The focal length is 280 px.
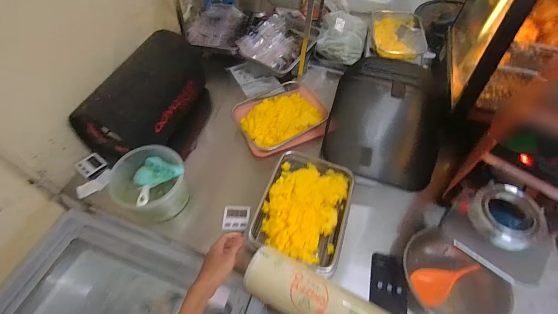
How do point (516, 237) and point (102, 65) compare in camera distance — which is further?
point (102, 65)

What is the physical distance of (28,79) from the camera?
652 mm

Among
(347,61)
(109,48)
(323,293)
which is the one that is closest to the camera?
(323,293)

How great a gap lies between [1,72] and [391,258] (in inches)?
38.85

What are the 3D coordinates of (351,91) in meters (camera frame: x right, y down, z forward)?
(0.338, -0.308, 1.299)

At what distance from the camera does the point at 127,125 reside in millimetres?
786

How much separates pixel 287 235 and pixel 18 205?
2.024 feet

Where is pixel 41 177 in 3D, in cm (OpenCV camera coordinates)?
(-63.3, 5.6, 73.7)

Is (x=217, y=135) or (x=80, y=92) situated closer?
(x=80, y=92)

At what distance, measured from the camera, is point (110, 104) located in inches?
28.94

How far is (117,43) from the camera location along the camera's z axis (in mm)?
859

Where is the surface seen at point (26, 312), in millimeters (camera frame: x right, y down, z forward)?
(-592, 365, 655)

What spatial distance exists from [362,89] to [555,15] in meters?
0.65

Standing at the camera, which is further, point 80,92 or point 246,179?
point 246,179

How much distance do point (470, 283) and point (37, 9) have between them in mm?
1174

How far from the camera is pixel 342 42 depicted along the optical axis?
3.553 ft

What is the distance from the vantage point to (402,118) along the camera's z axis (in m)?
1.20

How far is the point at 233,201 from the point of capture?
5.665 feet

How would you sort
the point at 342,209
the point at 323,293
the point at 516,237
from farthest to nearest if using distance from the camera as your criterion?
the point at 342,209 > the point at 516,237 > the point at 323,293

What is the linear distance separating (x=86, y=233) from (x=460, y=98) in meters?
1.09

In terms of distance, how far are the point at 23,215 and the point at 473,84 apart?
3.874 feet

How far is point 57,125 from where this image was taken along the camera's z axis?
747 millimetres

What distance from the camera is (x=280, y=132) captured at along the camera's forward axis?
2.895 ft
